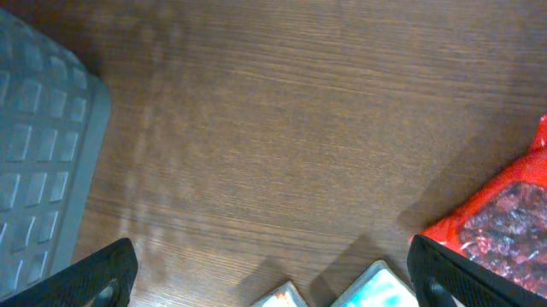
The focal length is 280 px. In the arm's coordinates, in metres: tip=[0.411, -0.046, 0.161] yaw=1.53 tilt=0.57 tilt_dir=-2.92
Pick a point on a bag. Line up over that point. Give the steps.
Bag: at (508, 226)
Spot straight below the gripper: (302, 206)
Gap right in the picture ~ 0.155 m
Gap up in the picture ~ -0.008 m
Picture right, in the arm's axes = (cos(yaw), sin(yaw)) = (cos(1.53), sin(1.53)) = (0.041, 0.999)
Picture up, in the arm's axes = (-sin(yaw), cos(yaw)) = (-0.999, 0.041)
Move = gap right * picture right + gap up * picture up = 0.155 * (0.041, 0.999) + (-0.008) * (-0.999, 0.041) = (0.014, 0.155) m
Goal = tip + move = (0.411, -0.046) + (0.014, 0.155) = (0.425, 0.109) m
Length of the move = sqrt(0.014**2 + 0.155**2) = 0.156 m
Lined up to begin with (within 0.02 m)? 0.156 >= 0.02, so no
